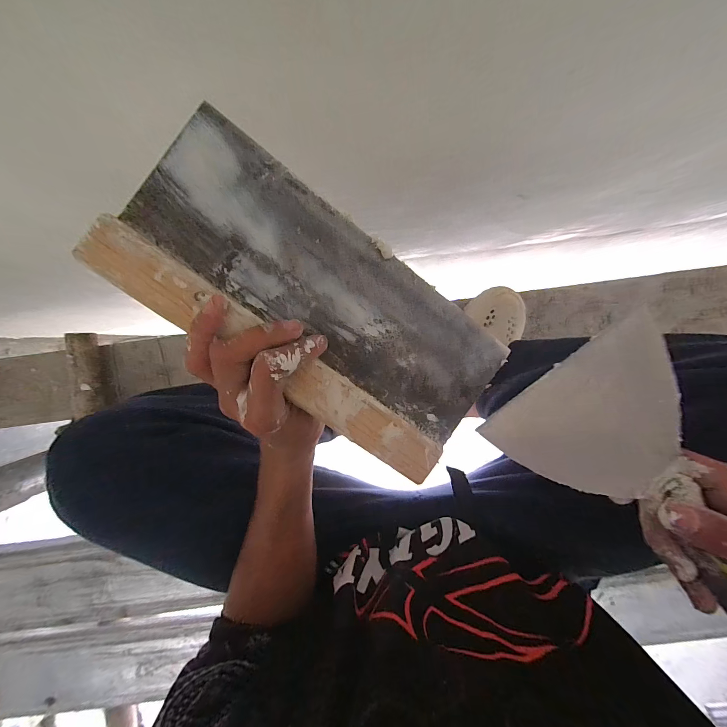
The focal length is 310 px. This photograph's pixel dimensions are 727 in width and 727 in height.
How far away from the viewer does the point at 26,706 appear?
54.5 centimetres

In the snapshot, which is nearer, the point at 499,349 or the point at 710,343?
the point at 499,349

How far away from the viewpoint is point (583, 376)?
19.7 cm

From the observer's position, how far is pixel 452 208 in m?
0.648

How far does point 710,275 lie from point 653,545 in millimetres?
740

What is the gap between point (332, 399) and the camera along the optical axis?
20.0 cm

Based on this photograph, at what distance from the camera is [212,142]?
0.183m

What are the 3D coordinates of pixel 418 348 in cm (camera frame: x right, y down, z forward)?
(3.8, -1.1, 21.3)

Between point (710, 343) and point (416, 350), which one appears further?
point (710, 343)

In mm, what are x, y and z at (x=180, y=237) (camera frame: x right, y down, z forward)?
(-110, -75, 186)

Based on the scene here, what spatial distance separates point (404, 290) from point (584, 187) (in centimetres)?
54.2

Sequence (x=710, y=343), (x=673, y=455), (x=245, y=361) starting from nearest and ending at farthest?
(x=245, y=361) → (x=673, y=455) → (x=710, y=343)

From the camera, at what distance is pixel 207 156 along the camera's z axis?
0.184m

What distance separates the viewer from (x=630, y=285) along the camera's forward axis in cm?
64.5

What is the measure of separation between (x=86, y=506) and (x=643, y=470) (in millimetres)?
392

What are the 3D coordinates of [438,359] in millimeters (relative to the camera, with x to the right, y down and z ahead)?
(53, -3, 217)

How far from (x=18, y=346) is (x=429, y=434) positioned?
5.464ft

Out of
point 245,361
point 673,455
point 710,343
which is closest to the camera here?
point 245,361

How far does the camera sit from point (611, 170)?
49.8 cm

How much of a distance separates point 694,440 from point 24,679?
1.121 meters

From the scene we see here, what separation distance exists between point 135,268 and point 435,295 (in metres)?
0.181

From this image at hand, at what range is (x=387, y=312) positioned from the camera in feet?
0.684

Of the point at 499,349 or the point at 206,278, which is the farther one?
the point at 499,349
